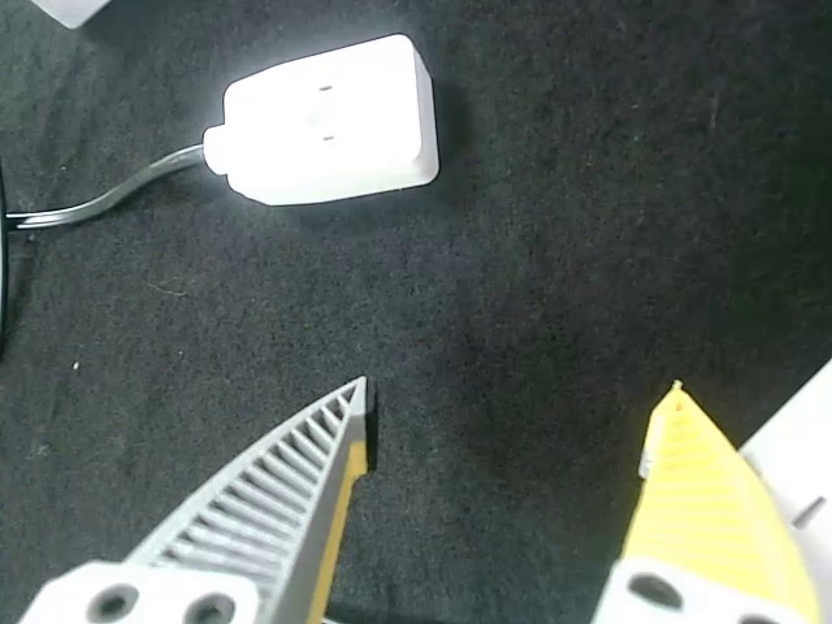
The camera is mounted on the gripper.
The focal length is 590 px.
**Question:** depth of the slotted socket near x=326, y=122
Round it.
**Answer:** 12 cm

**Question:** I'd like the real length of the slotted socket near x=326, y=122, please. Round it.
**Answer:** 5 cm

